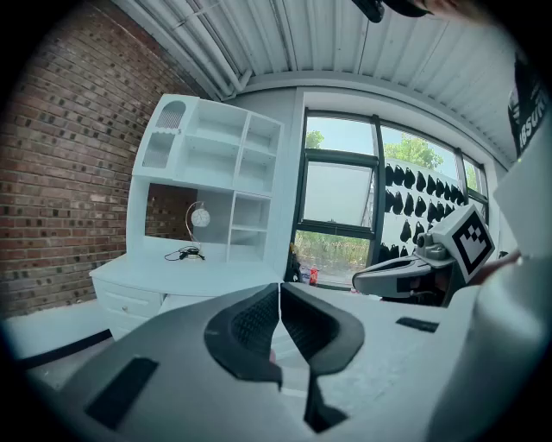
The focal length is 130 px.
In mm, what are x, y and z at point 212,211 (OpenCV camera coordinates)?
(-730, -94, 1378)

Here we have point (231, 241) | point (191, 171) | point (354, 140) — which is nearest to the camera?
point (191, 171)

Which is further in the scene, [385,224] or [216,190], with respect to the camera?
[385,224]

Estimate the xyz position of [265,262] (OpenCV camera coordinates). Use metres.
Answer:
(-0.096, 0.326, 0.988)

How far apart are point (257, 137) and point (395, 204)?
5.624 feet

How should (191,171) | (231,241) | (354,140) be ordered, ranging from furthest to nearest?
(354,140) > (231,241) > (191,171)

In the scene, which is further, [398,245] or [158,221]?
[398,245]

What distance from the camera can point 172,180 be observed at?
28.04 inches

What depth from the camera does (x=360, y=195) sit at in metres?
1.419

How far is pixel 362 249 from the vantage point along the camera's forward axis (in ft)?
4.503

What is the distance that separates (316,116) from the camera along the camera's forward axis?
4.695ft

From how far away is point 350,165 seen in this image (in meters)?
1.398

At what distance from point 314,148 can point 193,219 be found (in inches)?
57.46

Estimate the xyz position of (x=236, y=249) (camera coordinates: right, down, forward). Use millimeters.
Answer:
(-351, 256, 1081)

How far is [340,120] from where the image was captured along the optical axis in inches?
54.38

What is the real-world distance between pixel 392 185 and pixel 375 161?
36.0 centimetres

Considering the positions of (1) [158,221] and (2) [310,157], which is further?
(2) [310,157]

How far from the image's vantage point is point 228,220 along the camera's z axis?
1.356 metres

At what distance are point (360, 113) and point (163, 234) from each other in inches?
108.53

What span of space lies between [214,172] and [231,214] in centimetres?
44.4

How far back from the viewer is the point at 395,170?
122.9 cm

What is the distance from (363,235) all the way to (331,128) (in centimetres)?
138.2

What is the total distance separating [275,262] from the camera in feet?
3.989
